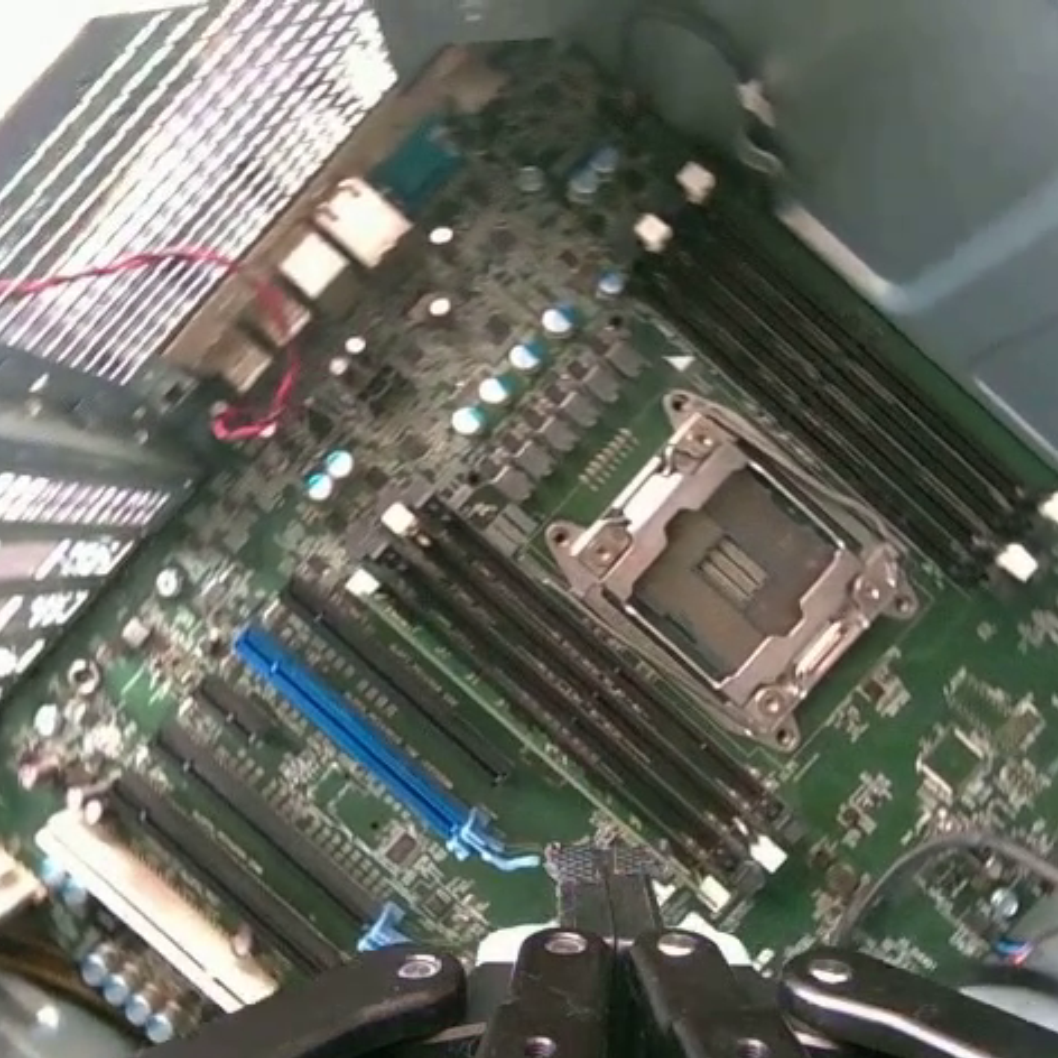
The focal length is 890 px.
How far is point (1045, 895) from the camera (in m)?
0.275
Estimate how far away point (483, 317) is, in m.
0.279
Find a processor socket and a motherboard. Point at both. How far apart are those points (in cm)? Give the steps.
Processor socket: at (743, 570), depth ~ 27.8 cm
Motherboard: at (613, 543), depth ~ 27.1 cm
Offset across the image ~ 4.2 cm
Depth offset = 27.8 - 27.1 = 0.7 cm
Total distance = sqrt(offset across the image**2 + depth offset**2) = sqrt(4.2**2 + 0.7**2) = 4.3 cm
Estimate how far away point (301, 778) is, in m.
0.279
